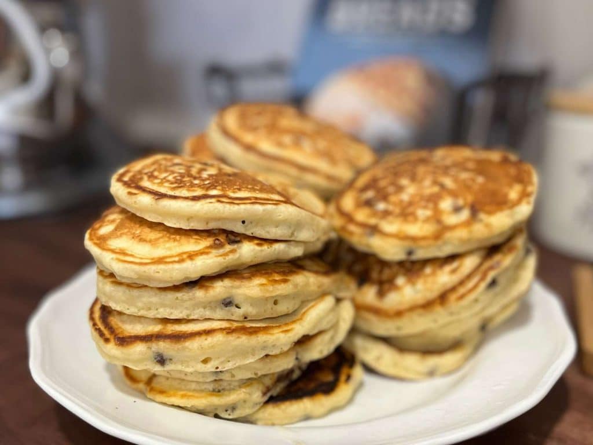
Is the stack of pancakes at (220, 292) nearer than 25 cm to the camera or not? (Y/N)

N.

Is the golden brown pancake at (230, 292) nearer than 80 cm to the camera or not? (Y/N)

Y.

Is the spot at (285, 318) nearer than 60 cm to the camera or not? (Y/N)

Y.

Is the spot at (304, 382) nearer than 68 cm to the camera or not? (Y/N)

Y.

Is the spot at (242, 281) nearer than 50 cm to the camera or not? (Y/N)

Y.

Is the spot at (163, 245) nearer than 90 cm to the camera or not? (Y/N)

Y.

